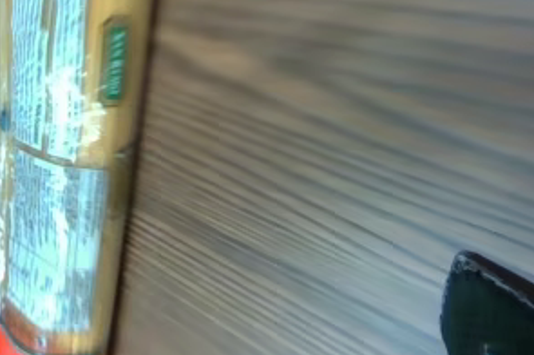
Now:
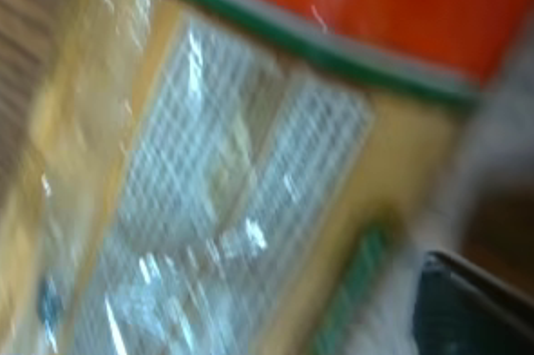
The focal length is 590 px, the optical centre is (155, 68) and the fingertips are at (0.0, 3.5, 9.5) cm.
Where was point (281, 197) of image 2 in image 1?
[70, 20]
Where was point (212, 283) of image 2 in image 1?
[56, 70]
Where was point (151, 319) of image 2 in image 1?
[39, 97]
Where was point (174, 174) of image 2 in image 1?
[28, 24]
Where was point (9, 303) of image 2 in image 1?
out of view
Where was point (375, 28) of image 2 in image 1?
out of view
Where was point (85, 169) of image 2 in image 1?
out of view
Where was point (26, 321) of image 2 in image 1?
out of view
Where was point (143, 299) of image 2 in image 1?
[33, 89]
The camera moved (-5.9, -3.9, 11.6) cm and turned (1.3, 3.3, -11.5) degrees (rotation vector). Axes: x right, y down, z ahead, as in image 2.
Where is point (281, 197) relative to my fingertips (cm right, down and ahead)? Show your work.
Same point in image 1: (70, 20)
Lens distortion: small
Without the rotation = (70, 20) rotated by (-1.3, -3.3, 11.5) degrees = (45, 13)
Shift in x = 45 - 281 = -236 px
Pixels from centre = 45 - 155 = -110 px
Depth = (focal length * move right - pixels from centre * move ahead) / shift = (590 * (-5.9) - (-110) * 11.6) / (-236) = (-3481 - (-1276)) / (-236) = -2205 / (-236) = 9.3 cm
Right of the camera = (x - centre x) * depth / focal length = (281 - 155) * 9.3 / 590 = 2.0 cm
Down from the camera = (y - centre y) * depth / focal length = (197 - 68) * 9.3 / 590 = 2.0 cm
Offset = (right, down, depth) - fingertips = (2.0, 2.0, 9.3) - (0.0, 3.5, 9.5) = (2.0, -1.5, -0.2) cm
Between the fingers? maybe
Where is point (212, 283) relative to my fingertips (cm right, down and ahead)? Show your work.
Same point in image 1: (56, 70)
Lens distortion: small
Without the rotation = (56, 70) rotated by (-1.3, -3.3, 11.5) degrees = (21, 60)
Shift in y = 60 - 283 = -223 px
Pixels from centre = 60 - 68 = -8 px
Depth = (focal length * move down - pixels from centre * move ahead) / shift = (590 * (-3.9) - (-8) * 11.6) / (-223) = (-2301 - (-92.8)) / (-223) = -2208.2 / (-223) = 9.9 cm
Right of the camera = (x - centre x) * depth / focal length = (212 - 155) * 9.9 / 590 = 1.0 cm
Down from the camera = (y - centre y) * depth / focal length = (283 - 68) * 9.9 / 590 = 3.6 cm
Offset = (right, down, depth) - fingertips = (1.0, 3.6, 9.9) - (0.0, 3.5, 9.5) = (1.0, 0.1, 0.4) cm
Between the fingers? yes
